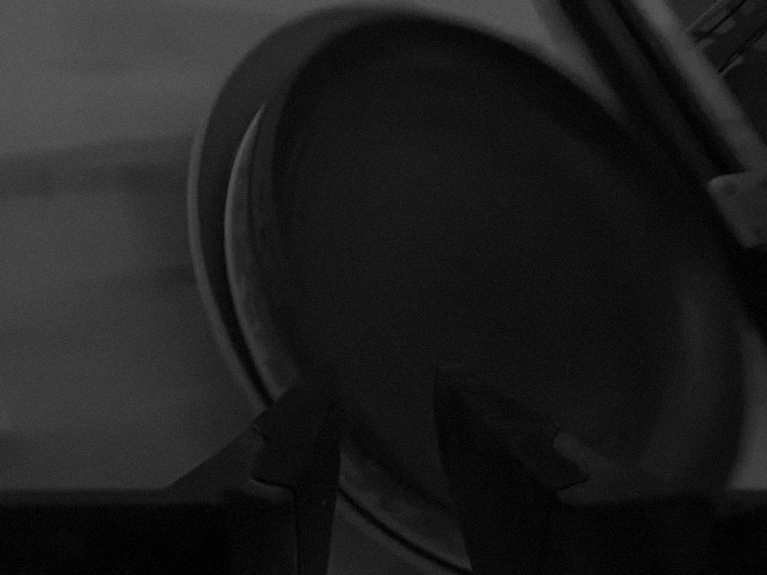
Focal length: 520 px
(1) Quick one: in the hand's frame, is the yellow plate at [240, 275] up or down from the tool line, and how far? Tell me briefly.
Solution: Around 0.011 metres up, I think.
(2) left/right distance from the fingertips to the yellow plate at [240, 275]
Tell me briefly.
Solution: Best guess: 0.038 metres left.
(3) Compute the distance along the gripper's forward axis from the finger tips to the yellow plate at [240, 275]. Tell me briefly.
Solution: Roughly 0.040 metres.
